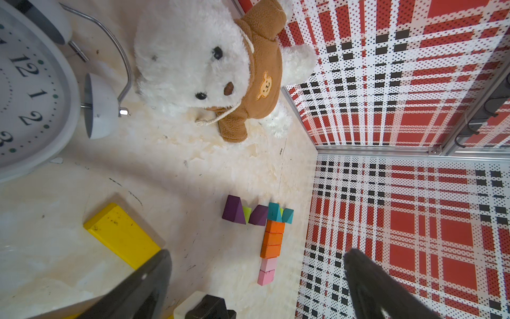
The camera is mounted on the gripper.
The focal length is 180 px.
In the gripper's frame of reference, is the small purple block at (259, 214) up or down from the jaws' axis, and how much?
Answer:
Move 202 mm down.
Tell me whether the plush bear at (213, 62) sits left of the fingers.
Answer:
Yes
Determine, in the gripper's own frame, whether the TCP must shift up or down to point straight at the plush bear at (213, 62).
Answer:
Shift up.
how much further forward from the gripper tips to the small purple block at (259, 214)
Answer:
About 246 mm, forward only.
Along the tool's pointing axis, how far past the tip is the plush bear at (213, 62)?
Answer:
Looks like 141 mm.
